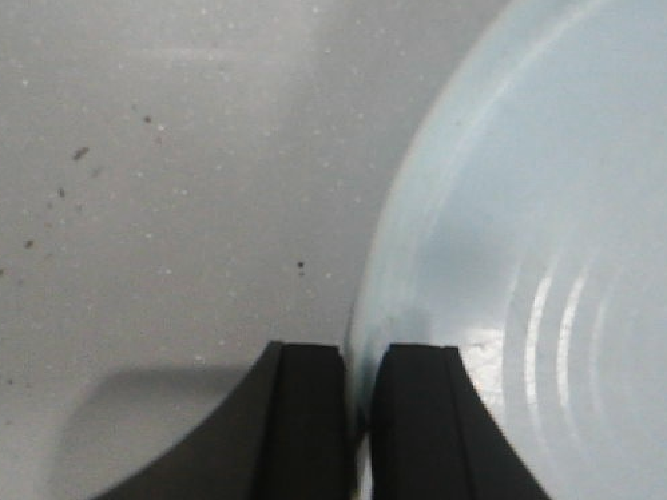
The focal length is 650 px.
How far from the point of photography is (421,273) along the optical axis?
0.413ft

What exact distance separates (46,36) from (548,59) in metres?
0.087

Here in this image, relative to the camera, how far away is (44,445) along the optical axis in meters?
0.128

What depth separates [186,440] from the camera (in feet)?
0.280

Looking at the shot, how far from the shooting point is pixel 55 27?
0.112m

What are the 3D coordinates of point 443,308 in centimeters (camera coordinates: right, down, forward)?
(2.2, 1.1, 12.8)

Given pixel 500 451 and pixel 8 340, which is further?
pixel 8 340

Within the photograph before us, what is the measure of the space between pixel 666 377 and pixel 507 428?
35 millimetres

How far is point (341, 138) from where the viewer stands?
0.398 ft

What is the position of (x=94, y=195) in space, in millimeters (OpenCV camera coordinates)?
(-42, -10, 119)

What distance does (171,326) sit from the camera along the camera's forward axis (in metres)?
0.126

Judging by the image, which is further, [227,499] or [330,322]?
[330,322]

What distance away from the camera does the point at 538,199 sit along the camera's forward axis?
0.408 ft

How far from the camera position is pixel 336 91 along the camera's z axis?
11.9 cm

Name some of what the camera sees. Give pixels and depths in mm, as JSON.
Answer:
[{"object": "plate", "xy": [606, 221], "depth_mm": 126}]

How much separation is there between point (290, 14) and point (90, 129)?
4.0cm

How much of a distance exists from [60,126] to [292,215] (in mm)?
42
